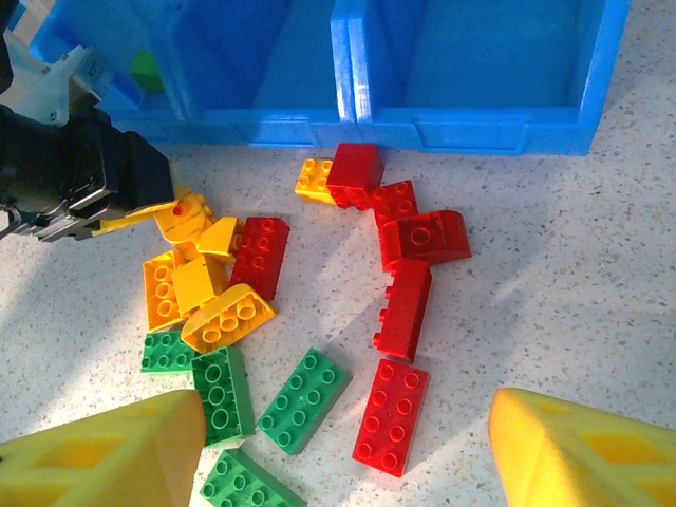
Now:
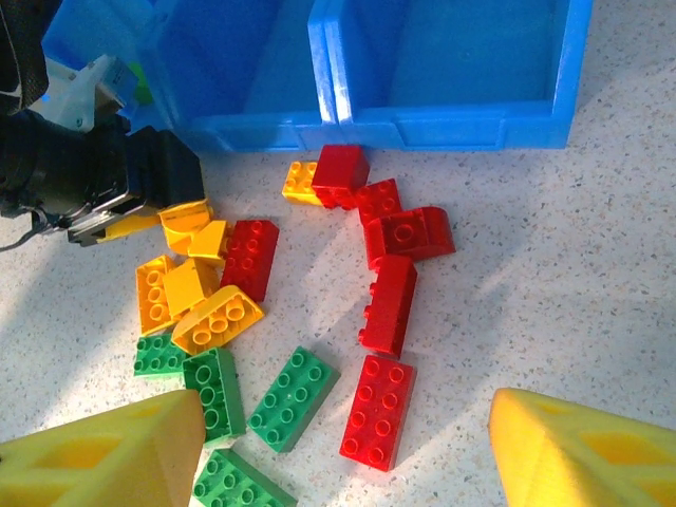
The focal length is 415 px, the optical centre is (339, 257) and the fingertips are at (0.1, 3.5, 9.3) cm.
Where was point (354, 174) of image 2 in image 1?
[370, 175]
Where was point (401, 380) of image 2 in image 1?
[416, 386]
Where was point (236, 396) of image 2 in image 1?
[245, 396]
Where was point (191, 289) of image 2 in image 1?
[201, 286]
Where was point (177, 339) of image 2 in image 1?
[187, 337]
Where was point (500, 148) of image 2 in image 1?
[520, 153]
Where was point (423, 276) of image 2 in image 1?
[437, 280]
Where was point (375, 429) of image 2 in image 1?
[389, 435]
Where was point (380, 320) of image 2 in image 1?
[396, 324]
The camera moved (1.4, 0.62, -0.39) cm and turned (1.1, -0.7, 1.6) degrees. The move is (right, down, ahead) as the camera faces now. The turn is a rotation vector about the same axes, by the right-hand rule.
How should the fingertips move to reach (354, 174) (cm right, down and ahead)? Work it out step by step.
In image 1: (370, 175)
Lens distortion: small
Corrected for the turn = (370, 175) rotated by (-1.1, 0.7, -1.6) degrees = (373, 182)
Disparity in x = 373 - 354 = 19 px
Pixels from centre = 373 - 339 = 34 px
Depth = (focal length · move right - pixels from centre · move ahead) / disparity = (415 · 1.4 - 34 · (-0.39)) / 19 = (581 - (-13.26)) / 19 = 594.26 / 19 = 31.3 cm
Right of the camera = (x - centre x) · depth / focal length = (354 - 339) · 31.3 / 415 = 1.1 cm
Down from the camera = (y - centre y) · depth / focal length = (174 - 257) · 31.3 / 415 = -6.3 cm
From the fingertips = (right, down, depth) - fingertips = (1.1, -6.3, 31.3) - (0.1, 3.5, 9.3) = (1.0, -9.8, 22.0) cm
Between the fingers? no
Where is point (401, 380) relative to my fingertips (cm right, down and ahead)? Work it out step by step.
In image 1: (416, 386)
Lens distortion: small
Corrected for the turn = (416, 386) rotated by (-1.1, 0.7, -1.6) degrees = (425, 393)
Disparity in x = 425 - 401 = 24 px
Pixels from centre = 425 - 339 = 86 px
Depth = (focal length · move right - pixels from centre · move ahead) / disparity = (415 · 1.4 - 86 · (-0.39)) / 24 = (581 - (-33.54)) / 24 = 614.54 / 24 = 25.6 cm
Right of the camera = (x - centre x) · depth / focal length = (401 - 339) · 25.6 / 415 = 3.8 cm
Down from the camera = (y - centre y) · depth / focal length = (380 - 257) · 25.6 / 415 = 7.6 cm
From the fingertips = (right, down, depth) - fingertips = (3.8, 7.6, 25.6) - (0.1, 3.5, 9.3) = (3.7, 4.1, 16.3) cm
Between the fingers? no
